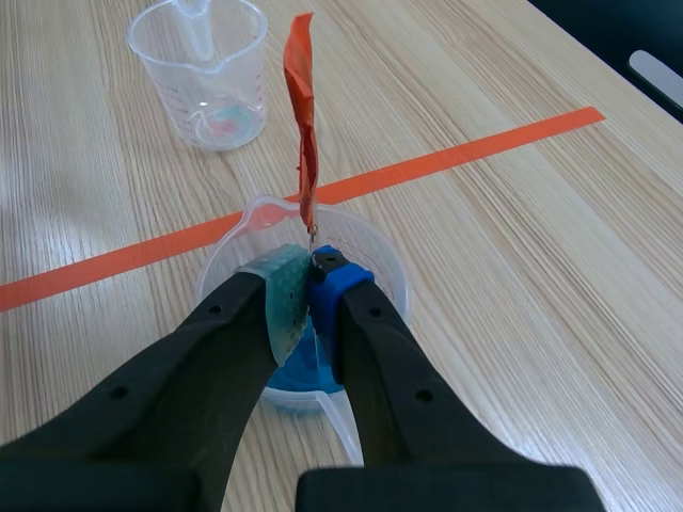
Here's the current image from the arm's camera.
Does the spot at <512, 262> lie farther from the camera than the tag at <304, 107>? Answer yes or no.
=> yes
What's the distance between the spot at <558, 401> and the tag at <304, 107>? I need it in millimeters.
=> 228 mm
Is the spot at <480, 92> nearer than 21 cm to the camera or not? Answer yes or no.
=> no
